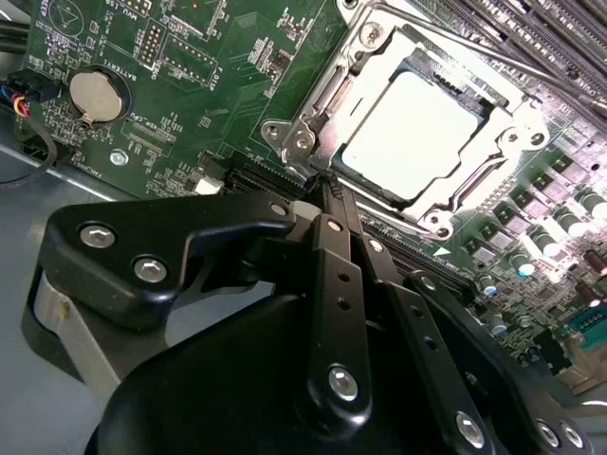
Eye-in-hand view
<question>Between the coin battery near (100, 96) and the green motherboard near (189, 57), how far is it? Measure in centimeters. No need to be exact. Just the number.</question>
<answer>4</answer>
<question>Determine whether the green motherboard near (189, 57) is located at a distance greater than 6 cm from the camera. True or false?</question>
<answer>true</answer>
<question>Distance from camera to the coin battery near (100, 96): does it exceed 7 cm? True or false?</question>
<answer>true</answer>
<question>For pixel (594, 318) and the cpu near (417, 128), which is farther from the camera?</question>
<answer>pixel (594, 318)</answer>
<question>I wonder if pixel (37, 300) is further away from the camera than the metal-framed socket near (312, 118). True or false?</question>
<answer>false</answer>
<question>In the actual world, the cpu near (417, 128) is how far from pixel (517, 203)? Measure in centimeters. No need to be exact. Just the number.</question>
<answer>6</answer>
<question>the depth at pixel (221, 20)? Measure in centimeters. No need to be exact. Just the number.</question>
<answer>14</answer>
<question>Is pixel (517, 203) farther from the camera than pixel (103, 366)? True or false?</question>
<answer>true</answer>
